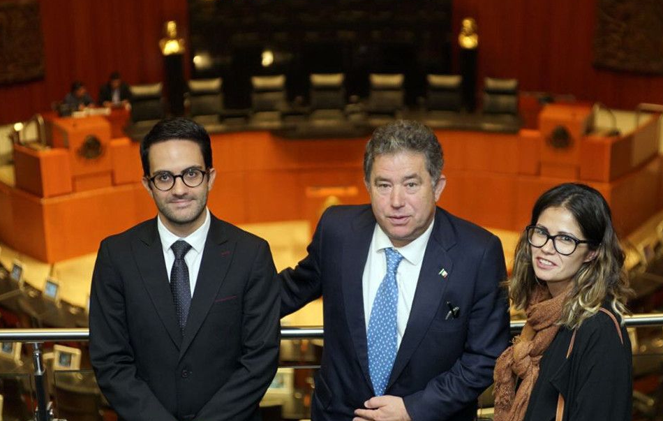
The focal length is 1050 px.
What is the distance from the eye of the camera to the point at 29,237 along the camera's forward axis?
39.2ft

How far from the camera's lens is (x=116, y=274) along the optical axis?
123 inches

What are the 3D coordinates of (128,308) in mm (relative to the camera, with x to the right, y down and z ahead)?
(-601, 291, 3126)

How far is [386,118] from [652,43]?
4.14m

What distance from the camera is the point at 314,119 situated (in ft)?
42.6

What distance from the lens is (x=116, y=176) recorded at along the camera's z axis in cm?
1213

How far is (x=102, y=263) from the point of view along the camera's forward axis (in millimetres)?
3141

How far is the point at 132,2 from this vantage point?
15578mm

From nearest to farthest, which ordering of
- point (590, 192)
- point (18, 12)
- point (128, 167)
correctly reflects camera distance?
1. point (590, 192)
2. point (128, 167)
3. point (18, 12)

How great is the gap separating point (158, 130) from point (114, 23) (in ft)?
42.4

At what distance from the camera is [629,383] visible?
2735 mm

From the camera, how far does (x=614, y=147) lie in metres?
11.8

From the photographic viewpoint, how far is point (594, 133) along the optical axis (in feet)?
40.0

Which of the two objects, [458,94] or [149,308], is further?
[458,94]

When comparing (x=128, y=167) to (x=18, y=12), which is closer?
(x=128, y=167)

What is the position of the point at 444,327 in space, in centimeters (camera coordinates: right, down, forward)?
(33, 34, 309)

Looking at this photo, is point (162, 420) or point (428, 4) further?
point (428, 4)

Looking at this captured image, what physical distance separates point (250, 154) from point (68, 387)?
9.21 metres

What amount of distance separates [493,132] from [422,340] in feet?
31.9

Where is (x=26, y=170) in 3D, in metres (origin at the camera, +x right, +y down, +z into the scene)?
(-3.40, -0.44, 11.83)

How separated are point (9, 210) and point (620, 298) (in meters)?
10.4

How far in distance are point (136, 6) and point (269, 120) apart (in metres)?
3.83

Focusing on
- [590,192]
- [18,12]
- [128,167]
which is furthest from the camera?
[18,12]
